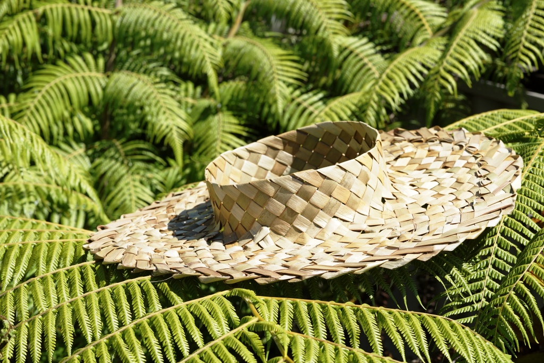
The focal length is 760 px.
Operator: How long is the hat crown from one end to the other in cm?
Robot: 16 centimetres
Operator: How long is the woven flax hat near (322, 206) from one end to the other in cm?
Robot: 40 centimetres
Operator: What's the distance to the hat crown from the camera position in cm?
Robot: 67 centimetres
